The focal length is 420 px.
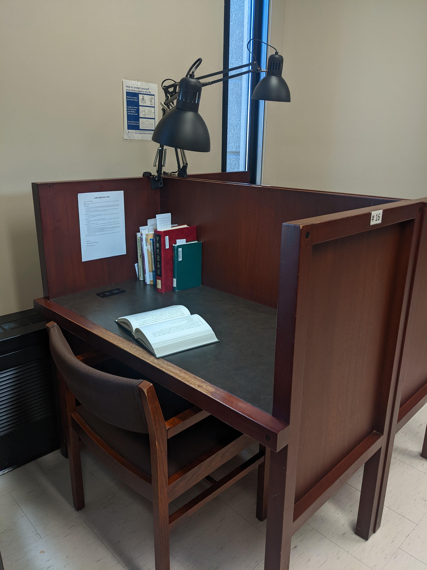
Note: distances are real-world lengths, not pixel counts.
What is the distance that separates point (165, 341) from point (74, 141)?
50.1 inches

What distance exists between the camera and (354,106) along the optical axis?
9.41 feet

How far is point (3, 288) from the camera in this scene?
1.89 metres

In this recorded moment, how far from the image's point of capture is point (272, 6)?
9.64 ft

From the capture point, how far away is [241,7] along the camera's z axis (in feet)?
9.08

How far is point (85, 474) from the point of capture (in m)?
1.71

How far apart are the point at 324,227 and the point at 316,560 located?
1.14 m

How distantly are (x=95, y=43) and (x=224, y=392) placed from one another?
1.78 metres

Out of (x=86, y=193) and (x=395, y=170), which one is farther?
(x=395, y=170)

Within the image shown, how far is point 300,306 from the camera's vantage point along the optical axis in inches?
32.2

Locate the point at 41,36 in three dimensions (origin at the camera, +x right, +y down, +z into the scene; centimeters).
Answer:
(-73, -105, 179)

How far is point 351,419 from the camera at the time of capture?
46.9 inches

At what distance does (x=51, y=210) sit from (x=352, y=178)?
217 cm

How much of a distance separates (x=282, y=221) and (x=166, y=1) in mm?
1569

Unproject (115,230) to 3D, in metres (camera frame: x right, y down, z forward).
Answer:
(-0.41, -0.23, 1.76)

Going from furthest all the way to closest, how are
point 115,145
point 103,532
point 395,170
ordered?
point 395,170, point 115,145, point 103,532

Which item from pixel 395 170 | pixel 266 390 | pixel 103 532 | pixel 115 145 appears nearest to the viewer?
pixel 266 390

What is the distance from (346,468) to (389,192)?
214cm

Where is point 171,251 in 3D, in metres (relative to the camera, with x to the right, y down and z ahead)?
(-0.17, -0.14, 1.71)

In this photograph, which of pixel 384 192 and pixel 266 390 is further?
pixel 384 192

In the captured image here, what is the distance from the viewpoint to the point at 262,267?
154 cm

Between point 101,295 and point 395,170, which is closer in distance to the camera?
point 101,295

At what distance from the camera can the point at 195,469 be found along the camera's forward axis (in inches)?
45.4
